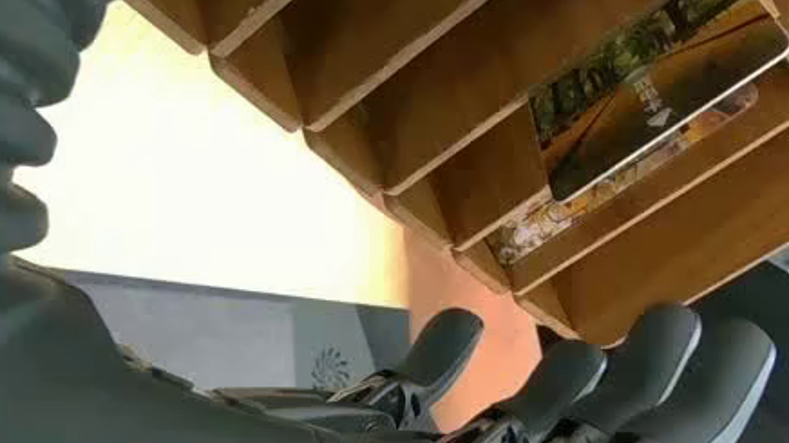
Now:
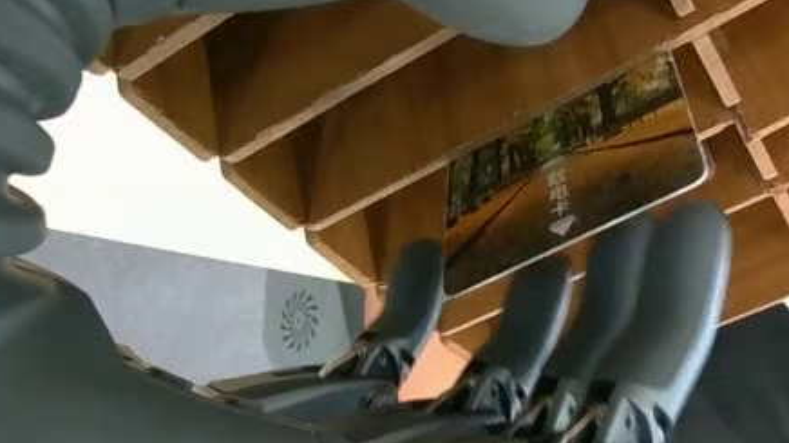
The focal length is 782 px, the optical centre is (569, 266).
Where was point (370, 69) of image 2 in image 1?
[440, 19]
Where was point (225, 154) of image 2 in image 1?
[309, 123]
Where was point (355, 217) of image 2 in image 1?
[430, 177]
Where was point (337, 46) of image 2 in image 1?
[405, 5]
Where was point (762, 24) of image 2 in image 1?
out of view
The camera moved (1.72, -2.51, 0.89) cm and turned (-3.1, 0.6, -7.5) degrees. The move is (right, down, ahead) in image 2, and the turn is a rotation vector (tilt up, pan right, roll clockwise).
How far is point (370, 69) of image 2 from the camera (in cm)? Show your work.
In image 1: (440, 19)
Lens distortion: small
Corrected for the turn = (440, 19) rotated by (3.1, -0.6, 7.5) degrees = (466, -44)
Disparity in y = -44 - 69 = -113 px
Pixels from centre = -44 - 266 = -310 px
Depth = (focal length * move down - pixels from centre * move ahead) / disparity = (782 * (-2.51) - (-310) * 0.89) / (-113) = (-1962.82 - (-275.9)) / (-113) = -1686.92 / (-113) = 14.9 cm
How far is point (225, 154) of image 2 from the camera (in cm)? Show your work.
In image 1: (309, 123)
Lens distortion: small
Corrected for the turn = (309, 123) rotated by (3.1, -0.6, 7.5) degrees = (321, 44)
Disparity in y = 44 - 154 = -110 px
Pixels from centre = 44 - 266 = -222 px
Depth = (focal length * move down - pixels from centre * move ahead) / disparity = (782 * (-2.51) - (-222) * 0.89) / (-110) = (-1962.82 - (-197.58)) / (-110) = -1765.24 / (-110) = 16.0 cm
